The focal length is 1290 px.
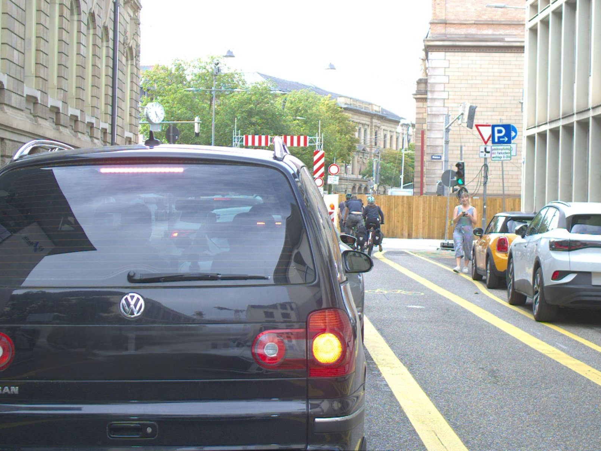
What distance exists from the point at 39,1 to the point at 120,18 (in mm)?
12615

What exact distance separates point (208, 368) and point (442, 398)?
5.56 m

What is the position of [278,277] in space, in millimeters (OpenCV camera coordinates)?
(-81, 195, 4825)

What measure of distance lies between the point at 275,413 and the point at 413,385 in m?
6.15

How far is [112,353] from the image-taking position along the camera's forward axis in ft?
15.5

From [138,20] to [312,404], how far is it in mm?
45898

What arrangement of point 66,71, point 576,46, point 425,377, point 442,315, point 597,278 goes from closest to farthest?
point 425,377 → point 597,278 → point 442,315 → point 66,71 → point 576,46

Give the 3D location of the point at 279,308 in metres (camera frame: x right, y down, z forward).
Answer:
(-0.08, 0.30, 4.71)

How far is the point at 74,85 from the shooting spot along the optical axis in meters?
36.6

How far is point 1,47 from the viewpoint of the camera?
28.9 metres

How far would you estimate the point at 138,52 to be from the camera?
5142 cm

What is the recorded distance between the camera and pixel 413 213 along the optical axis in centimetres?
5955

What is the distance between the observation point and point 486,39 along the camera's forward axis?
63.9m

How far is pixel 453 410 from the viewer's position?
31.1 feet

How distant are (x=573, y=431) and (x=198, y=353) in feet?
15.5

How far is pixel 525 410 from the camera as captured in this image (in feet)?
31.4

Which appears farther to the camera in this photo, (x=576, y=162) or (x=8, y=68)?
(x=576, y=162)

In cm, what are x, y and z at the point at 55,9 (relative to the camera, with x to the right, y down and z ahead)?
(-638, -559, 3342)

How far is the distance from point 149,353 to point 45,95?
92.1ft

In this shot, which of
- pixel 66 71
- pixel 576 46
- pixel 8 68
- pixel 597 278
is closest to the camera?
pixel 597 278

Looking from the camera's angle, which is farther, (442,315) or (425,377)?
(442,315)

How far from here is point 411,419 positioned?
29.8 feet

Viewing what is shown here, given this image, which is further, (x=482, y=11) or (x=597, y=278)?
(x=482, y=11)
